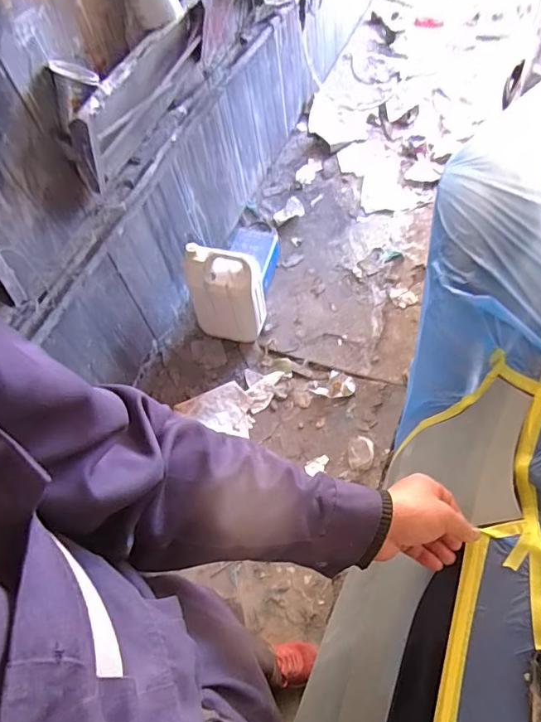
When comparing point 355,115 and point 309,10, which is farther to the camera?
point 355,115

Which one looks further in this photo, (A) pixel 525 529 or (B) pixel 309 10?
(B) pixel 309 10

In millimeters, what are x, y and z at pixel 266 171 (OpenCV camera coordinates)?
(18, -794, 2389)

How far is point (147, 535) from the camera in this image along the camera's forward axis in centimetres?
38.2

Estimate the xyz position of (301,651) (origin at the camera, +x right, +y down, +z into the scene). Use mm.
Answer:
(85, 786, 1197)

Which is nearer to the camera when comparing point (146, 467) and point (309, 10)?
point (146, 467)

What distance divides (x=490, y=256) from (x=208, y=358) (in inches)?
54.17

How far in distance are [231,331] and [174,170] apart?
52.1cm

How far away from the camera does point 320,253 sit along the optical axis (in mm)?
2171

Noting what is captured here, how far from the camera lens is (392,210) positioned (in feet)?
7.45

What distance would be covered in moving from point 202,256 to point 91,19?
1.927ft

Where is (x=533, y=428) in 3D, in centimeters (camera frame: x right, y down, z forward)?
(31.3, 8.3, 53.3)

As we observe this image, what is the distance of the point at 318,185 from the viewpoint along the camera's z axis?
7.717 feet

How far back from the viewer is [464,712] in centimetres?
41.6

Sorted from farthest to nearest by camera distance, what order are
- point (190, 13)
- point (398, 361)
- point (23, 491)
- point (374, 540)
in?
point (398, 361) → point (190, 13) → point (374, 540) → point (23, 491)

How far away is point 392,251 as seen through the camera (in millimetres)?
2106

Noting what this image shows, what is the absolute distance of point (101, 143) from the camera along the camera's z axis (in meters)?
1.35

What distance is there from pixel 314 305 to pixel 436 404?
1.30 m

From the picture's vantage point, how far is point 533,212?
60.5cm

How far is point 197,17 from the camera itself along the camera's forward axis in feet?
5.20

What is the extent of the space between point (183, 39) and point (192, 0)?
0.09 m

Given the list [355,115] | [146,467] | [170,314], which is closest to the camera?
[146,467]

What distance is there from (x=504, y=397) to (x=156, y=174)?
1.33m
